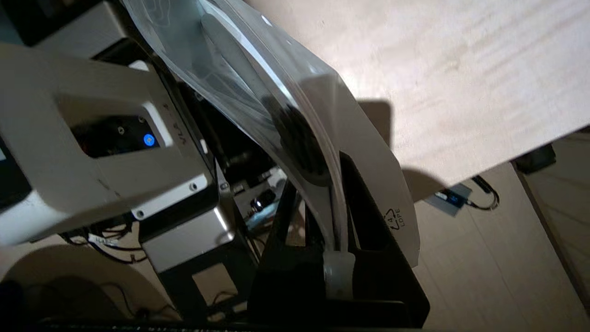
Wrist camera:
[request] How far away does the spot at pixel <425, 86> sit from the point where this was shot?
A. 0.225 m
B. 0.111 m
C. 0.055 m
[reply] A.
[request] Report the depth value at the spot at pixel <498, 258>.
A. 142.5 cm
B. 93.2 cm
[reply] B.
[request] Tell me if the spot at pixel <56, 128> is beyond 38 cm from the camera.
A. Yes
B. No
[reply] B.
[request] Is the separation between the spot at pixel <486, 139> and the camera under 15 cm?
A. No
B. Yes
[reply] A.
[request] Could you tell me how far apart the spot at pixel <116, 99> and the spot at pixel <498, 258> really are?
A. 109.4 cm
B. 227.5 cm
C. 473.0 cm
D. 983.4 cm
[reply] A.
